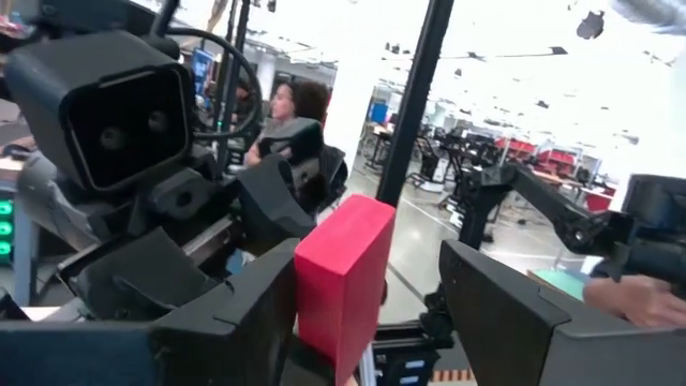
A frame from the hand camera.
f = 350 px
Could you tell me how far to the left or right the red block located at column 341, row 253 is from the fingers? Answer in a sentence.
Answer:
Seen from the wrist camera, the red block located at column 341, row 253 is offset from the fingertips by 1.1 centimeters left.
